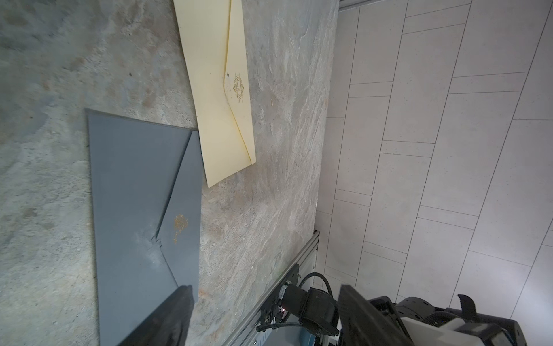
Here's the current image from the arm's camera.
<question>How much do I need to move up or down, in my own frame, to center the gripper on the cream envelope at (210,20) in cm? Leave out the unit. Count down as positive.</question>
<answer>-14.5</answer>
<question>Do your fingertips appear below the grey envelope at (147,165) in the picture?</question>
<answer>yes</answer>
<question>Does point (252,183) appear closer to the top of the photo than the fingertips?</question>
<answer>yes</answer>
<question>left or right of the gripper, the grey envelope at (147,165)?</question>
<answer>left</answer>
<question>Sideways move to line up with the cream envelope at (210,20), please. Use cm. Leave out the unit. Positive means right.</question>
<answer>-6.1</answer>
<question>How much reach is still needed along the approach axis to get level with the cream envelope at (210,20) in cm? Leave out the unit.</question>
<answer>21.6</answer>
